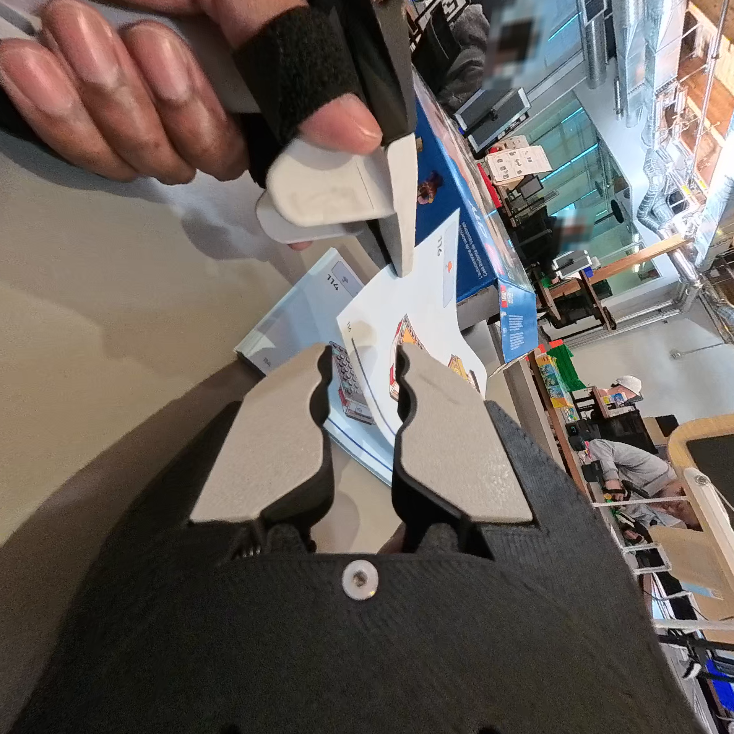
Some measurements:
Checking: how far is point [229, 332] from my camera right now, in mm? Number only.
142
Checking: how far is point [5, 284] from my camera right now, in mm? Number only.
91
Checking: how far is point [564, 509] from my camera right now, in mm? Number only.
64
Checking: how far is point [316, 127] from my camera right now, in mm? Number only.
97
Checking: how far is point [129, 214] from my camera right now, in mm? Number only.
126
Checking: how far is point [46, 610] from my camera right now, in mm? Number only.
76
